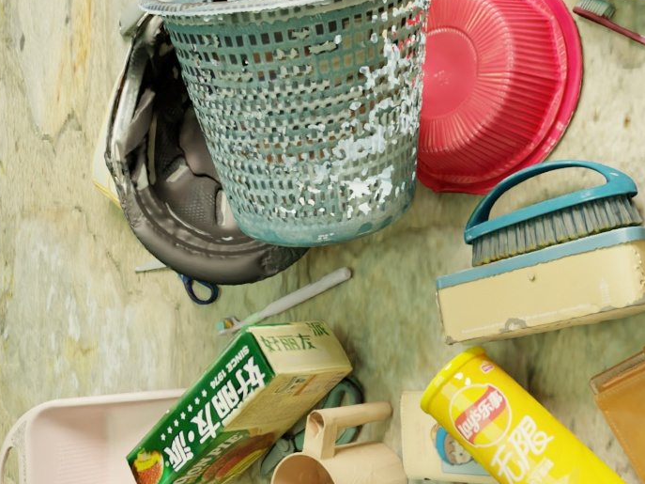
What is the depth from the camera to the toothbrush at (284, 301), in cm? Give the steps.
Edges: (217, 331), (352, 272)
Actual size parallel to the image plane: about 15.4 cm
Size in pixels = sqrt((352 - 217)^2 + (331 - 272)^2) = 147 px
Focal length: about 860 px
Depth = focal length * actual size / size in pixels = 860 * 15.4 / 147 = 90.1 cm
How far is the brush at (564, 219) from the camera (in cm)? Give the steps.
Edges: (464, 228), (636, 184)
Actual size parallel to the image plane: about 13.9 cm
Size in pixels = sqrt((636 - 464)^2 + (228 - 184)^2) = 178 px
Depth = focal length * actual size / size in pixels = 860 * 13.9 / 178 = 67.2 cm
